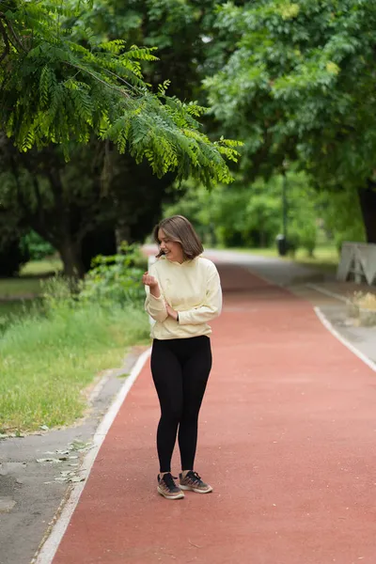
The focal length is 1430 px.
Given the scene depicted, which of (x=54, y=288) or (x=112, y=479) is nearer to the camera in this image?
(x=112, y=479)

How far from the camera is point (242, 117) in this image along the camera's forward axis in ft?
96.5

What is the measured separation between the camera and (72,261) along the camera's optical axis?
43609 millimetres

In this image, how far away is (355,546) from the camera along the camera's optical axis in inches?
317

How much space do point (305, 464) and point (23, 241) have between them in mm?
56615

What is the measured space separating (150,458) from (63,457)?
73 cm

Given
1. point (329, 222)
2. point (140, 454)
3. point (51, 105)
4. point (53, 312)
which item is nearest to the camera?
point (51, 105)

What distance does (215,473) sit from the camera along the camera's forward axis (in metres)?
10.6

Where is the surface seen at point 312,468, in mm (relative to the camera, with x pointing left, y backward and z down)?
(-933, -10694, 1397)

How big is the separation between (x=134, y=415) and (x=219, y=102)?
16181 millimetres

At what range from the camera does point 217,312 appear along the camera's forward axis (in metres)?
9.67

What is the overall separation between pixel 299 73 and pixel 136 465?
57.3 ft

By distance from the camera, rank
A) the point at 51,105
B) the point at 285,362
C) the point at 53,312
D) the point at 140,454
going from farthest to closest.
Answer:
the point at 53,312
the point at 285,362
the point at 140,454
the point at 51,105

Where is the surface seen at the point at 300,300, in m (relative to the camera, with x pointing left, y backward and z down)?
(-2.71, -34.41, 0.44)

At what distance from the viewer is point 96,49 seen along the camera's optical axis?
1039cm

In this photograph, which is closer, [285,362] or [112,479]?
[112,479]

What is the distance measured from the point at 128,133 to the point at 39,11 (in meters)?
1.18

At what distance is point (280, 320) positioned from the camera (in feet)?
90.0

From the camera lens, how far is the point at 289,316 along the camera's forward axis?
93.3 feet

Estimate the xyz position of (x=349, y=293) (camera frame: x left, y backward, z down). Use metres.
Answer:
(-4.04, -35.76, 0.29)

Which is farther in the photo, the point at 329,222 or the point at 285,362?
the point at 329,222

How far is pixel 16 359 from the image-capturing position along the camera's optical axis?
19176 mm

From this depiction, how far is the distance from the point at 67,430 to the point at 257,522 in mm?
4640
